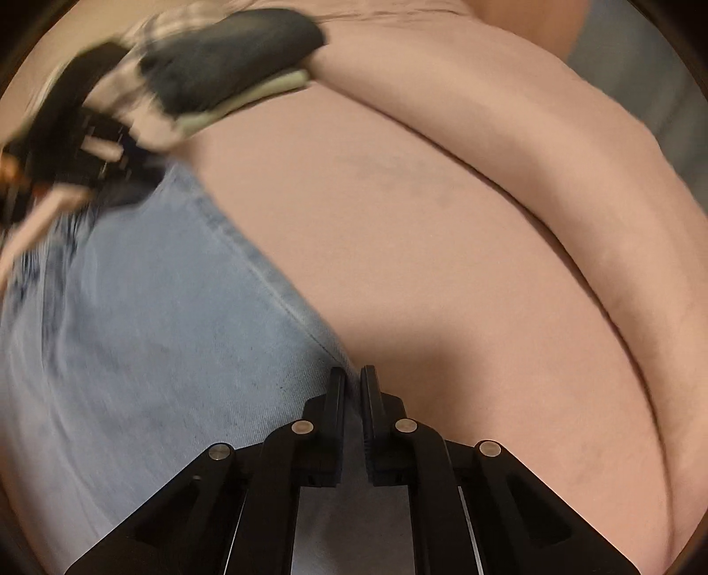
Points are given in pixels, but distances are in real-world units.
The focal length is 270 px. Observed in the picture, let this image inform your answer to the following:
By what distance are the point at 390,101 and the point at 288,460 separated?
0.238 m

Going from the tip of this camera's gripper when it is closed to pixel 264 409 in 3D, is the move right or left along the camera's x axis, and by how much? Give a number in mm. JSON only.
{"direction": "left", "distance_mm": 39}

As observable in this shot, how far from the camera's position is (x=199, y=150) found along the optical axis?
0.195 m

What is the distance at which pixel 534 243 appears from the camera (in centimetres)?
16.1

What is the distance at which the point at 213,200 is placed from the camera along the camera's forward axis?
0.549 feet

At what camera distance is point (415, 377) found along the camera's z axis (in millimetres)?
125

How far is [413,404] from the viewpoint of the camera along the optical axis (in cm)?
11.9

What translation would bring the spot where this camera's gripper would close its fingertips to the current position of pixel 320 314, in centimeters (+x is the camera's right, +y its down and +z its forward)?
(-1.7, -3.0, 0.8)

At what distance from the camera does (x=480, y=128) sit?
140 mm

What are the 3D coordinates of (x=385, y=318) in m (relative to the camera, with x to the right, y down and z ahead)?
(0.017, 0.009, 0.138)

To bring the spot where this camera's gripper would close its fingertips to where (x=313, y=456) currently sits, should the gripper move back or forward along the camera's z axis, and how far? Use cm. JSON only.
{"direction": "back", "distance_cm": 6.2}

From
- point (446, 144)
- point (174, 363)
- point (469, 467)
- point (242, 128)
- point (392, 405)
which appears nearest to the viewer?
point (469, 467)

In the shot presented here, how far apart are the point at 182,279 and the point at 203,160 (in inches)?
4.85

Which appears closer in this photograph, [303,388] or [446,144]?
[303,388]

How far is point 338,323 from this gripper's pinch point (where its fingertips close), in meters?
0.027

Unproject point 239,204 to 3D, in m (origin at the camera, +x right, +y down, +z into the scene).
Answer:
(-0.077, -0.067, 0.168)

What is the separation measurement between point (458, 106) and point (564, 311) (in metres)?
0.158

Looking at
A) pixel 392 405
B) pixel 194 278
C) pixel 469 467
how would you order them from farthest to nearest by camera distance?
pixel 194 278
pixel 392 405
pixel 469 467

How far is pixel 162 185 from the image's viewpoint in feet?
0.583

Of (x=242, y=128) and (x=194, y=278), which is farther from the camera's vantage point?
(x=242, y=128)

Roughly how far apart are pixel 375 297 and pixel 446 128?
0.133 metres

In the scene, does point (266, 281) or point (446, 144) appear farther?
point (446, 144)

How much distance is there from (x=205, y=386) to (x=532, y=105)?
10.96 inches

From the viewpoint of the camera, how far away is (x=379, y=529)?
0.093m

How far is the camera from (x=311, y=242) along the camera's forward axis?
156 mm

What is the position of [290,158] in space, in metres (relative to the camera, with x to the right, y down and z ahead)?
(-0.048, -0.113, 0.191)
